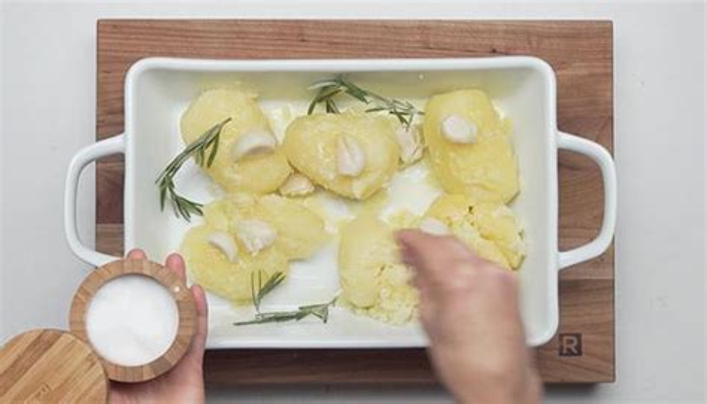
i need the depth for the small wooden bowl
A. 118 centimeters B. 83 centimeters C. 58 centimeters D. 41 centimeters
Answer: A.
Next, the distance between the peeled garlic clove near <349, 157> and the rosemary sprig near <363, 97>.
A. 9 centimeters B. 5 centimeters
Answer: B.
Range to the yellow potato piece near <275, 215>?
A. 26 centimeters B. 127 centimeters C. 58 centimeters D. 278 centimeters
Answer: B.
In three-dimensional space, how far apart are the small wooden bowl near <166, 282> and the spot at <145, 230>?
A. 12 centimeters B. 9 centimeters
Answer: B.
Find the distance between the spot at <29, 152> and the camera.
A. 272 centimeters B. 134 centimeters
Answer: B.
Next, the distance between the white ceramic baking dish near <319, 272> and the yellow potato piece near <275, 215>.
A. 3 centimeters B. 12 centimeters C. 6 centimeters
Answer: C.
